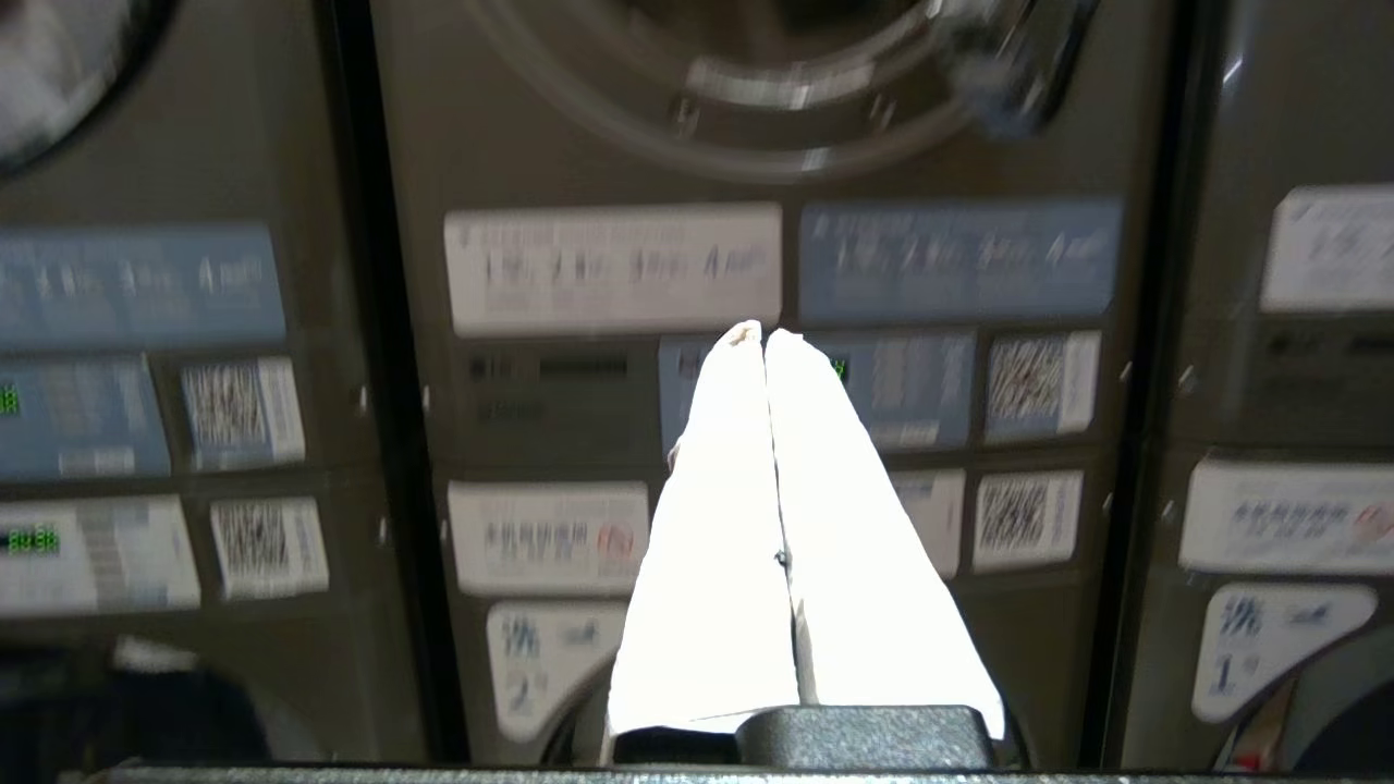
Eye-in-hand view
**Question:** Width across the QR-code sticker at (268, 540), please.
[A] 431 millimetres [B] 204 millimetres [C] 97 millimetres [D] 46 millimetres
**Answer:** [C]

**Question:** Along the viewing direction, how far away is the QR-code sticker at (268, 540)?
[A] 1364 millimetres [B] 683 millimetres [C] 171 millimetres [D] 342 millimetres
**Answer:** [B]

